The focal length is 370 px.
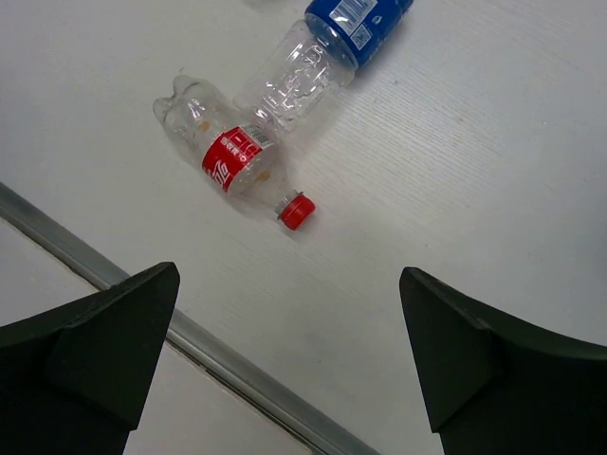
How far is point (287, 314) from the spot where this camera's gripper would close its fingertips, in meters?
0.217

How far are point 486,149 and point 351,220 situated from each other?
0.437ft

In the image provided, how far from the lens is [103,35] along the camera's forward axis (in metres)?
0.375

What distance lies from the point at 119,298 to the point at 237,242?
25.9cm

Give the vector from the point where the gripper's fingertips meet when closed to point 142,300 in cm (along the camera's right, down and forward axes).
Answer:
(-4.5, 0.5, -3.2)

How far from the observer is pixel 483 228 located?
32.8 cm

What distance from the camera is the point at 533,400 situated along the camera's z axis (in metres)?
0.065

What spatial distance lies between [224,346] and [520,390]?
0.333 m

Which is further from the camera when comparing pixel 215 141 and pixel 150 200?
pixel 150 200

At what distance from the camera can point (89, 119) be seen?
15.00 inches

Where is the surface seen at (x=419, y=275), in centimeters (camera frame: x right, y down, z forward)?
(4.1, 1.5, 13.0)

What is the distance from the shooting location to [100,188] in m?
0.382

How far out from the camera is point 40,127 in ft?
1.278

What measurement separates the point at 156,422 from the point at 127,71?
14.27 inches

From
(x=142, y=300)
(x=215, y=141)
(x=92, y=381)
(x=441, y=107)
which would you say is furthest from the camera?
(x=441, y=107)

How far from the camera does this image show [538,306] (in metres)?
0.324

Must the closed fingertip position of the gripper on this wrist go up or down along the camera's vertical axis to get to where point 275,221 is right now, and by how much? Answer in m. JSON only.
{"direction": "up", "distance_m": 0.028}

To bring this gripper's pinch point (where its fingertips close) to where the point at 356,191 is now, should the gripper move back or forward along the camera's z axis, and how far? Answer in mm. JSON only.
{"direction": "forward", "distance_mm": 194}

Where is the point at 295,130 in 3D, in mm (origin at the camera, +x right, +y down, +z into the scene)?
(-8, -97, 349)

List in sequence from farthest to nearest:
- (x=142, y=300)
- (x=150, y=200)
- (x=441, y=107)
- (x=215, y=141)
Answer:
(x=150, y=200) > (x=441, y=107) > (x=215, y=141) > (x=142, y=300)

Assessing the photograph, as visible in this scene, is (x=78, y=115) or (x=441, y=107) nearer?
(x=441, y=107)

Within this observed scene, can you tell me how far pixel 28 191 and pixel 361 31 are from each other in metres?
0.375

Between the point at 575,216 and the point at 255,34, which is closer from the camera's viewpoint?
the point at 575,216

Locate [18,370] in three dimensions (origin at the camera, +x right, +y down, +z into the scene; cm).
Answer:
(-5.1, 2.5, 6.6)

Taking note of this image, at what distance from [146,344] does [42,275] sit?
352 mm

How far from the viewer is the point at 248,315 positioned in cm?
36.3

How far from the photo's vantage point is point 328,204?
13.70 inches
